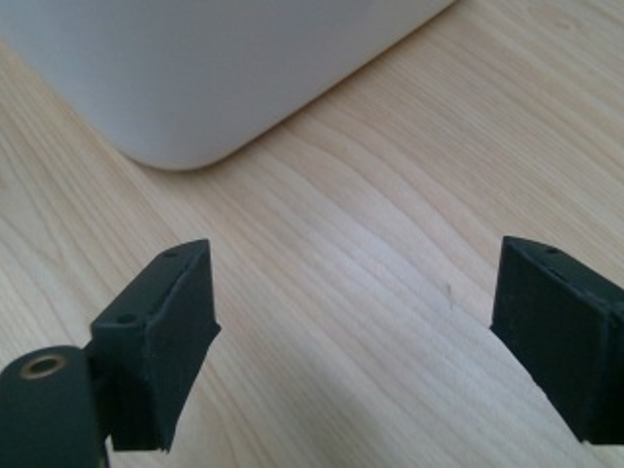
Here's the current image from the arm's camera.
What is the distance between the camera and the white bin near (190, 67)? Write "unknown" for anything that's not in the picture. 5.4 inches
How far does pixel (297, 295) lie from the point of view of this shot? 6.1 inches
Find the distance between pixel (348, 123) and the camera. 7.8 inches
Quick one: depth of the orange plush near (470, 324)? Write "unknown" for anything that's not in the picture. unknown
